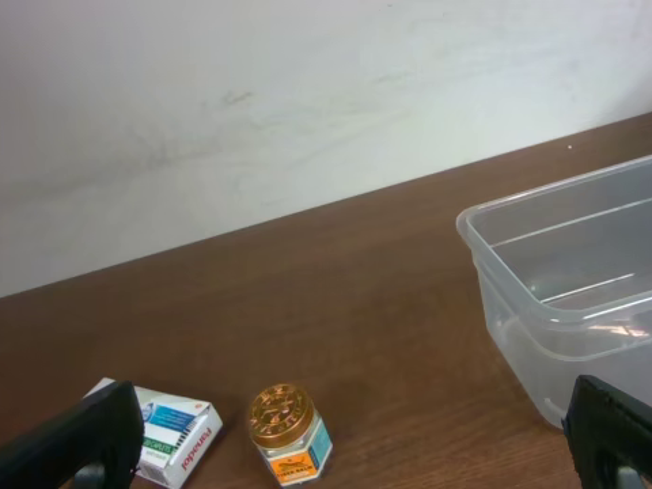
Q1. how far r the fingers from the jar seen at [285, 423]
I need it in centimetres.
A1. 17.7 centimeters

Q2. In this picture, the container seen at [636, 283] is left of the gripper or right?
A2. right

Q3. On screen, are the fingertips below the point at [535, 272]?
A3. yes

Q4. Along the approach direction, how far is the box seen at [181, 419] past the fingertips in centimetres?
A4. 14.7 centimeters

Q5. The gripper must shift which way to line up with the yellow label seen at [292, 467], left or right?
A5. left

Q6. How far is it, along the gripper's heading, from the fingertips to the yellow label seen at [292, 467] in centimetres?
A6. 10.6 centimeters

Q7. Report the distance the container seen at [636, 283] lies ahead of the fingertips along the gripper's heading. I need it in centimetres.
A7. 23.1 centimeters

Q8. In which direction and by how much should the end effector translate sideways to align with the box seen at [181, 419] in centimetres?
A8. 12.2 centimeters to the left

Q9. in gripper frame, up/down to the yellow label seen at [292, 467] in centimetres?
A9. 16.2 centimeters down

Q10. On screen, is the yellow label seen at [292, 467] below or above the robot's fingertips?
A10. below

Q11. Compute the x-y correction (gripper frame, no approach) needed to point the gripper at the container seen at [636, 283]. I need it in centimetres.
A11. 22.2 centimeters to the right; 10.9 centimeters down

